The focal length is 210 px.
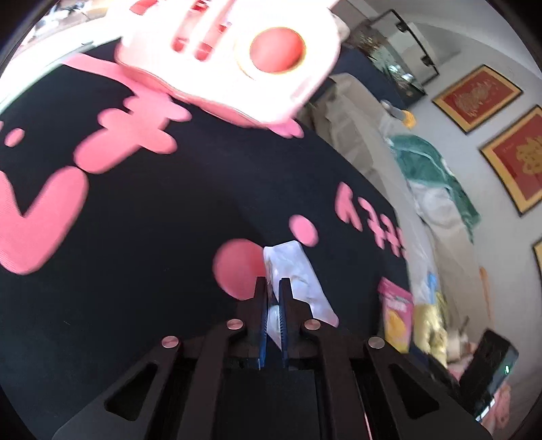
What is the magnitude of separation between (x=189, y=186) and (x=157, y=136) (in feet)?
0.16

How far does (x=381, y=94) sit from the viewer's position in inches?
62.87

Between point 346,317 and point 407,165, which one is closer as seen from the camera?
point 346,317

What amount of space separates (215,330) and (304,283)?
3.41 inches

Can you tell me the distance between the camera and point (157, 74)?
11.4 cm

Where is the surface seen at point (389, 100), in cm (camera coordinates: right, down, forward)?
(123.0, -135.2, 162.7)

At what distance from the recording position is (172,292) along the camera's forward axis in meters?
0.10

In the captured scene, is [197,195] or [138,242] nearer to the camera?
[138,242]

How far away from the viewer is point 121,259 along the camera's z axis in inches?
3.35

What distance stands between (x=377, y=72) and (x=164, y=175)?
229.6cm

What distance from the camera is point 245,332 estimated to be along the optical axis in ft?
0.24

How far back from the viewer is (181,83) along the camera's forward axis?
12.6cm

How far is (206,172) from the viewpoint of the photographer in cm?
14.0

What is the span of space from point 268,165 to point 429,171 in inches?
63.37

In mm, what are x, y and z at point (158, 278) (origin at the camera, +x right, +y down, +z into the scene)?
(-58, 26, 94)

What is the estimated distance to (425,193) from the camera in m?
1.18

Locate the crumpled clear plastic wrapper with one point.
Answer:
(298,271)

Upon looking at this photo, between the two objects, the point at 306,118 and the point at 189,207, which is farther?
the point at 306,118
